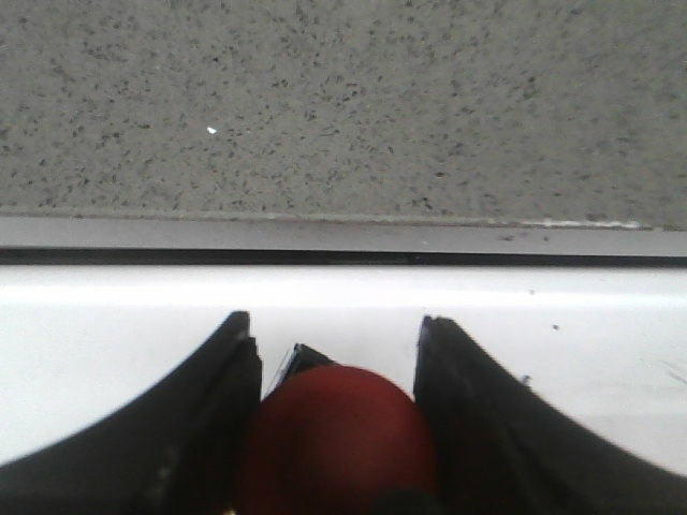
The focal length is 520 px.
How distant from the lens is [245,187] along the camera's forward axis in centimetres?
20.4

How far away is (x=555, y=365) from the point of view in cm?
29.2

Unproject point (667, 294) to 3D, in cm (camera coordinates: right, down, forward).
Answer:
(19.0, 3.6, 31.3)

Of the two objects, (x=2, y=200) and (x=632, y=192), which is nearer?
(x=2, y=200)

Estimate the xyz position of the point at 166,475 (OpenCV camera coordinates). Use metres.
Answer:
(-0.022, 0.030, 0.066)

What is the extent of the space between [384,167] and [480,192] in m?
0.040

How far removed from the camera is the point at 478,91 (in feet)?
0.752

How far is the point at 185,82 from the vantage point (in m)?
0.215

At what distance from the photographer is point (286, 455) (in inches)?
3.85

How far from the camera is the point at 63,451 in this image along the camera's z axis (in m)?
0.068

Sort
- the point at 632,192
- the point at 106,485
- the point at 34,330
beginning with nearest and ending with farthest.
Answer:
the point at 106,485
the point at 632,192
the point at 34,330

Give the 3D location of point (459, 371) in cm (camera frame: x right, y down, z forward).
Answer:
(2.1, 2.5, 9.6)

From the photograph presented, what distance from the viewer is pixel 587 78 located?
237 millimetres

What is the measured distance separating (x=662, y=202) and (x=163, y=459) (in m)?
0.224

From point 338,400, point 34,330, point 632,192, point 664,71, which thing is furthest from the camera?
point 34,330

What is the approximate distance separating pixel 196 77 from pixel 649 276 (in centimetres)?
27.6

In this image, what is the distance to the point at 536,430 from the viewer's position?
77 mm

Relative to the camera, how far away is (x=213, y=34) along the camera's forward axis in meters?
0.223

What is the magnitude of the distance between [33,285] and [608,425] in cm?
31.2

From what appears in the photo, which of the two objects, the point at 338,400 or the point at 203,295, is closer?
the point at 338,400

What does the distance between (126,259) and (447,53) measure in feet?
0.640

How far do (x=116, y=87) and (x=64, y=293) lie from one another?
0.407 feet

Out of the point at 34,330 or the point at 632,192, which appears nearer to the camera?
the point at 632,192
